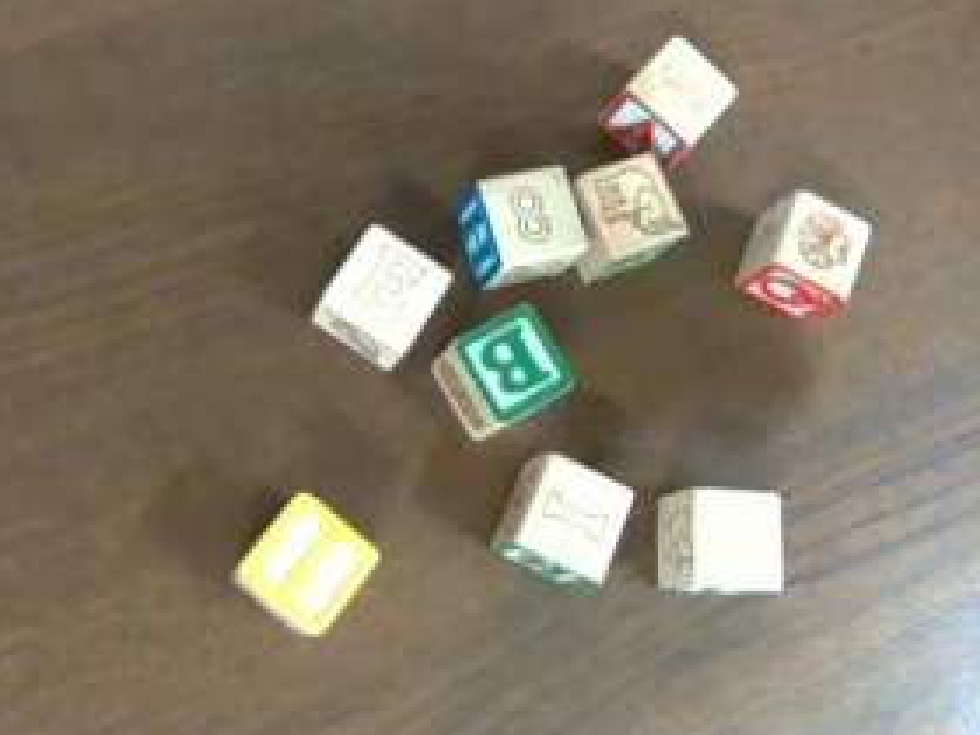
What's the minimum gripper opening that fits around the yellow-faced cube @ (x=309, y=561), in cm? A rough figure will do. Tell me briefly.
The true width of the yellow-faced cube @ (x=309, y=561) is 3 centimetres.
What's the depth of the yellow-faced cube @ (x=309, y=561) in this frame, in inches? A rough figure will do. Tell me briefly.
In this image, the depth of the yellow-faced cube @ (x=309, y=561) is roughly 13 inches.
